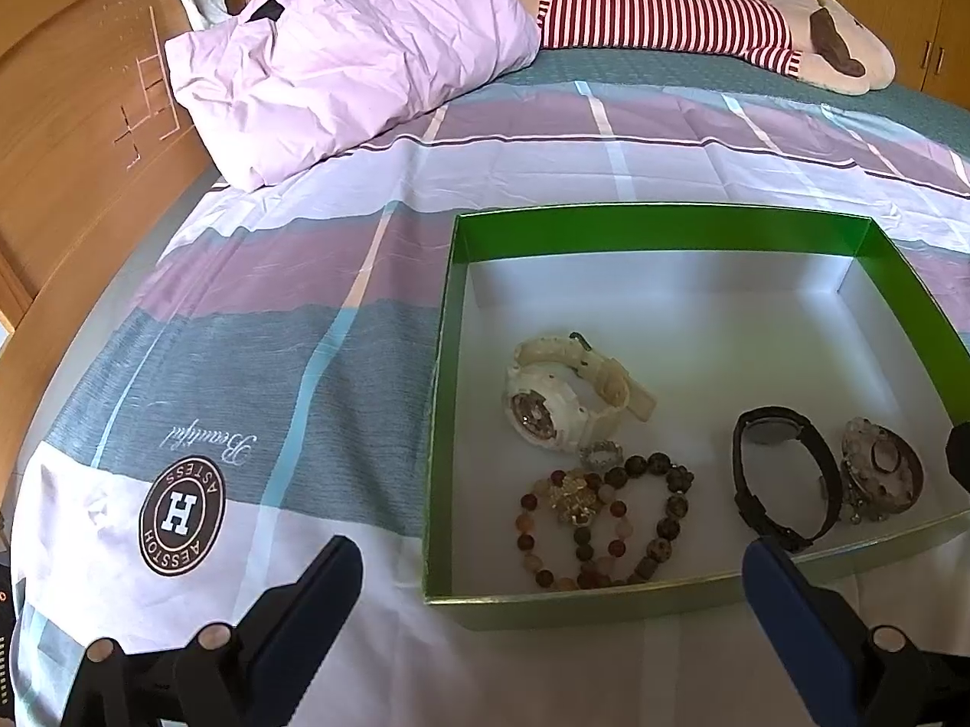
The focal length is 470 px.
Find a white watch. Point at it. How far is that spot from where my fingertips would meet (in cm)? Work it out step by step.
Where the fingertips would meet: at (549, 530), depth ≈ 13.1 cm
White watch: at (563, 397), depth ≈ 21.6 cm
Forward = object depth - fingertip depth = 21.6 - 13.1 = 8.5 cm
Right of the fingertips ≈ 0.6 cm
Down from the fingertips ≈ -3.9 cm
Distance = sqrt(forward^2 + right^2 + down^2) = sqrt(8.5^2 + 0.6^2 + (-3.9)^2) = 9.4 cm
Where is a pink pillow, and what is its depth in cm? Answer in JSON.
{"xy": [343, 49], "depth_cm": 40.4}
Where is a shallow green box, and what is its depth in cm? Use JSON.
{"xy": [440, 409], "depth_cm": 18.3}
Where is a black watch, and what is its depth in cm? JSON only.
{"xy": [784, 477], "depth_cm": 22.7}
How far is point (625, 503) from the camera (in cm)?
22.4
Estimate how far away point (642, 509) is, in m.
0.222
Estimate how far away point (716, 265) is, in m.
0.283
